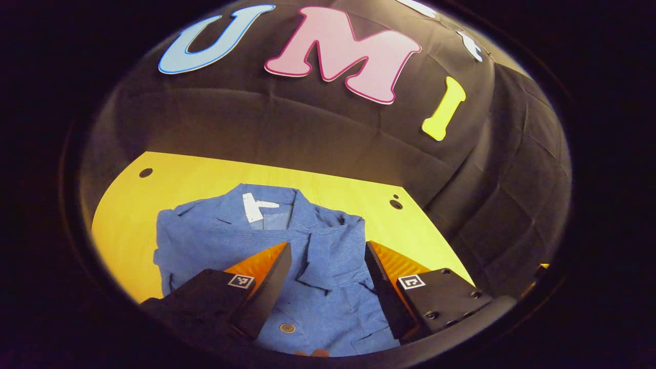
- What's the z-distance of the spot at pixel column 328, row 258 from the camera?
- From where the picture was taken, the spot at pixel column 328, row 258 is about 10.4 in away.
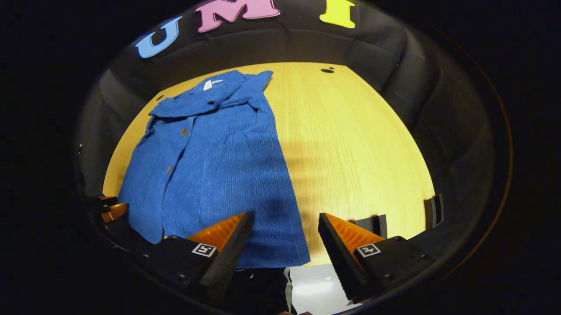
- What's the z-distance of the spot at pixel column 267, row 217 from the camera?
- From where the picture was taken, the spot at pixel column 267, row 217 is about 6.3 in away.
